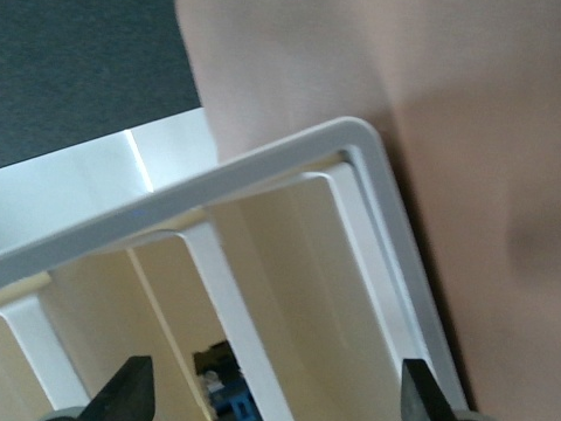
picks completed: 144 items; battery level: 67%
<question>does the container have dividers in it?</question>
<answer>yes, white dividers split it into separate compartments.</answer>
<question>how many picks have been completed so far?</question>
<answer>144 items have been picked so far.</answer>
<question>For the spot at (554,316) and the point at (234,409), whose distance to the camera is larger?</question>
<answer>The point at (234,409) is further.</answer>
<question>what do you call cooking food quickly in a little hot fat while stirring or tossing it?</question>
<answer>sautéing</answer>
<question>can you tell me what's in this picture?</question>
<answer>it's a tilted close-up of a light-coloured container split into compartments, with a dark blue and black item in one of them and gripper fingertips at the bottom edge.</answer>
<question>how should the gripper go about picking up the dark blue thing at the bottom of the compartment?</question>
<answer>come straight down between the dividers and close gently so you don't bump the walls.</answer>
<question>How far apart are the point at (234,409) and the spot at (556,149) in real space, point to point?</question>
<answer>approx 17.8 centimeters</answer>
